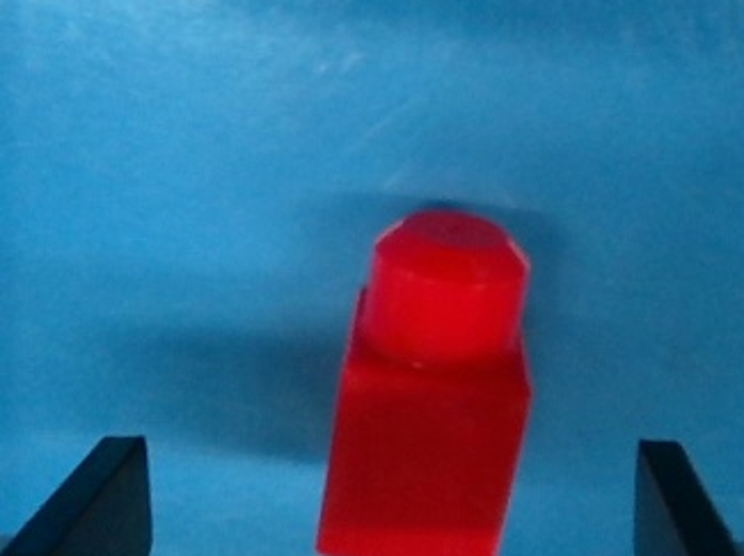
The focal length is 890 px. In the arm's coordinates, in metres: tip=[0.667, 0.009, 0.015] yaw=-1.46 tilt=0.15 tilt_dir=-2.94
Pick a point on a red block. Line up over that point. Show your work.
Red block: pixel (429, 396)
Where the gripper would land: (391, 498)
Error right in the picture ≈ 0.008 m
Error up in the picture ≈ 0.027 m
Picture right, in the arm's axes = (cos(yaw), sin(yaw)) = (cos(-1.46), sin(-1.46)) = (0.111, -0.994)
Picture up, in the arm's axes = (-sin(yaw), cos(yaw)) = (0.994, 0.111)
Move = error right × picture right + error up × picture up = 0.008 × (0.111, -0.994) + 0.027 × (0.994, 0.111) = (0.028, -0.005) m
Target = tip + move = (0.667, 0.009) + (0.028, -0.005) = (0.695, 0.004) m
Length of the move = √(0.028² + (-0.005)²) = 0.028 m
Lined up already (within 0.02 m)? 0.028 ≥ 0.02, so no
